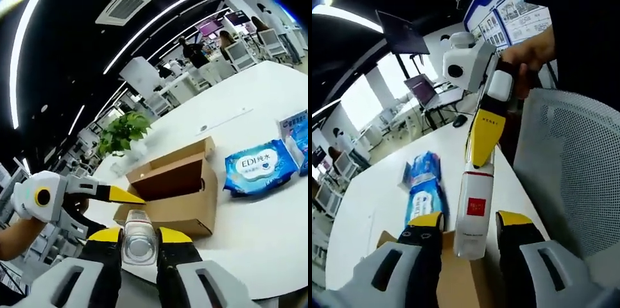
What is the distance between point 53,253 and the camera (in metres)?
1.379

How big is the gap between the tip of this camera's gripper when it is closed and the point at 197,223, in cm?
13.1

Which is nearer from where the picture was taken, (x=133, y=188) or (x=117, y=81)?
(x=133, y=188)

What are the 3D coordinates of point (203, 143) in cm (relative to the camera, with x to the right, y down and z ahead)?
(17.3, -3.8, 44.9)

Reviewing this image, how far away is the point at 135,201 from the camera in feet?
0.547

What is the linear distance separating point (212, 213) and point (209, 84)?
3141 millimetres

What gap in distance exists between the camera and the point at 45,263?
1.086 metres

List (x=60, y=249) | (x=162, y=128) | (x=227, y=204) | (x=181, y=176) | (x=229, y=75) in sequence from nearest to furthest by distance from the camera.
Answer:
(x=227, y=204)
(x=181, y=176)
(x=162, y=128)
(x=60, y=249)
(x=229, y=75)

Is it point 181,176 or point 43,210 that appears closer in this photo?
point 43,210

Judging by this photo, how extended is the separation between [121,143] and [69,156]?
5.989m

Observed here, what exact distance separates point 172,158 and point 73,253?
249.3cm

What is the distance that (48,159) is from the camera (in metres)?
4.639

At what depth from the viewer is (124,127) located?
779 millimetres

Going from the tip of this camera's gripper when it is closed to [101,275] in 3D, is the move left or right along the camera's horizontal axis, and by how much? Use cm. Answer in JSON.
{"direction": "left", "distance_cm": 2.0}

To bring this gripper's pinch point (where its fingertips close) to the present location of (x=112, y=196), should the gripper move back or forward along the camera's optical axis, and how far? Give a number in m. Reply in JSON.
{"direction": "forward", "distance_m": 0.043}

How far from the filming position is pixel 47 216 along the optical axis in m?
0.131

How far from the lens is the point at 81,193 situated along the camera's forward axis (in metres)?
0.174

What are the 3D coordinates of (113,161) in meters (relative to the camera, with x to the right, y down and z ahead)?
(-0.427, 0.076, 1.382)

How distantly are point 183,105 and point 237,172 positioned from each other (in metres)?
0.926

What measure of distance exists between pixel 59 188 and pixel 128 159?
0.883 metres

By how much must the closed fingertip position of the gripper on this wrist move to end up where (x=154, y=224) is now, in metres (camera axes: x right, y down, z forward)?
(0.007, 0.089, 0.148)

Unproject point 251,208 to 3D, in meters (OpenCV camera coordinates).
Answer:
(0.208, 0.107, 0.214)

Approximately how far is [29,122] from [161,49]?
5923mm

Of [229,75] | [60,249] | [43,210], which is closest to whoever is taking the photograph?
[43,210]

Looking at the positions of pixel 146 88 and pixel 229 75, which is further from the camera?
pixel 146 88

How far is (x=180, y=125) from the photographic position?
0.796m

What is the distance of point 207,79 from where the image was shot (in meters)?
2.406
